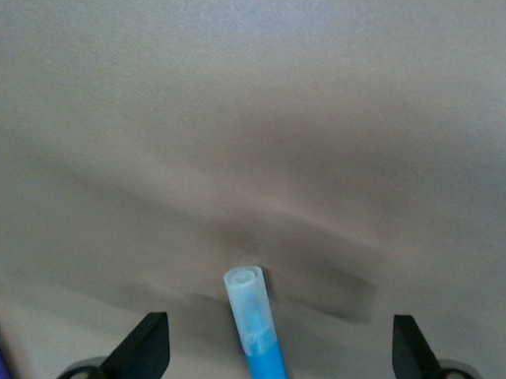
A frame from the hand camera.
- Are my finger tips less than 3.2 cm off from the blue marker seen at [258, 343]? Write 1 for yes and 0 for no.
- 1
